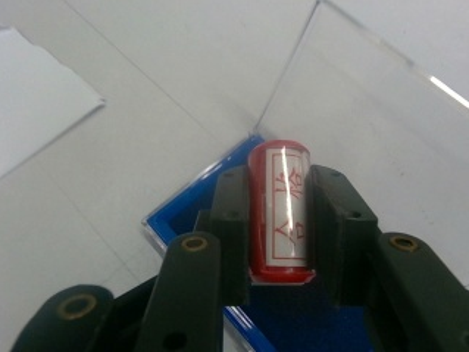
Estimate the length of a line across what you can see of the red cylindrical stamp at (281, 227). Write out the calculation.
Physical size ≈ 4.3 cm
Endpoints: (280, 140), (282, 283)
Size in pixels = √((282 - 280)² + (283 - 140)²) = 143 px
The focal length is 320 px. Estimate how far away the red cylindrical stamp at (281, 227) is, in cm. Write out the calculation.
Depth = focal length × physical size / size in pixels = 320 × 4.3 / 143 = 9.6 cm
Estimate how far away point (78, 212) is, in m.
0.189
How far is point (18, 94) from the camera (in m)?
0.216
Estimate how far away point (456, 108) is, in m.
0.235
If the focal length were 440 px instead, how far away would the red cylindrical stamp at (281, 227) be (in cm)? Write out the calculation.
Depth = focal length × physical size / size in pixels = 440 × 4.3 / 143 = 13.2 cm
